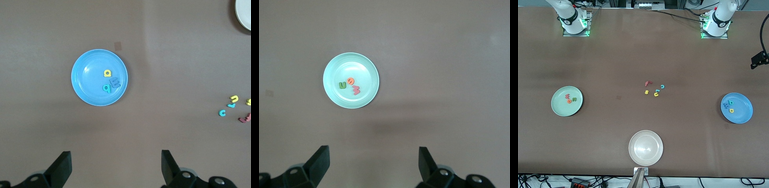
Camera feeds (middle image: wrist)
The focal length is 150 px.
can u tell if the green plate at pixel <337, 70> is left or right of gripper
Pretty sure it's left.
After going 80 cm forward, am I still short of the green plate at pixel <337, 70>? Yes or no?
No.
